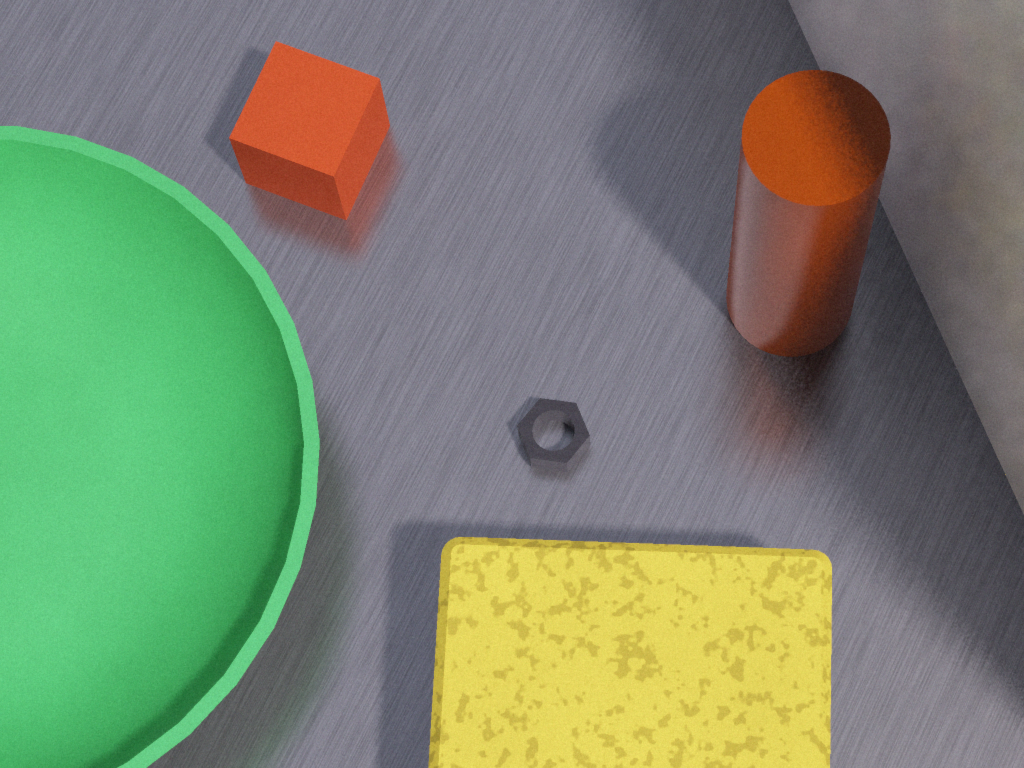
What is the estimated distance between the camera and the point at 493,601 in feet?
1.528

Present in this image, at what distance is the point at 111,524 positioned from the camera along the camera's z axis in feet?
1.664

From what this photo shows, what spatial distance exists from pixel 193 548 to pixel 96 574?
0.021 meters

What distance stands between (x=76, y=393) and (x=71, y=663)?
0.056 meters

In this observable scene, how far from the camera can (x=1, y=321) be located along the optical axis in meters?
0.521

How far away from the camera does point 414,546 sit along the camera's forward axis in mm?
507

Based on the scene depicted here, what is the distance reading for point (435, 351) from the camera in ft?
1.706

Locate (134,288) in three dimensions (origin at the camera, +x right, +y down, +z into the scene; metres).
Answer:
(-0.077, -0.020, 0.514)

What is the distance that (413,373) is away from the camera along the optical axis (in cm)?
51.9

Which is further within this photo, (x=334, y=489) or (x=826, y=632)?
(x=334, y=489)

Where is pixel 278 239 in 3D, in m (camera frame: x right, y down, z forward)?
(-0.049, -0.030, 0.530)

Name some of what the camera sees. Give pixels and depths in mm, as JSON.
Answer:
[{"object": "nut", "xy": [545, 415], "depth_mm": 510}, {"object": "cylinder", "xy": [804, 209], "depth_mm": 442}]

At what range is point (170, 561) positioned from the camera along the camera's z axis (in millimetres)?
503

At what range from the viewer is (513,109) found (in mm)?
537

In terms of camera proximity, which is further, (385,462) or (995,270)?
(385,462)

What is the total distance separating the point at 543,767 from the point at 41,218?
15.7cm

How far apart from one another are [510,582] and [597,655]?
0.070ft
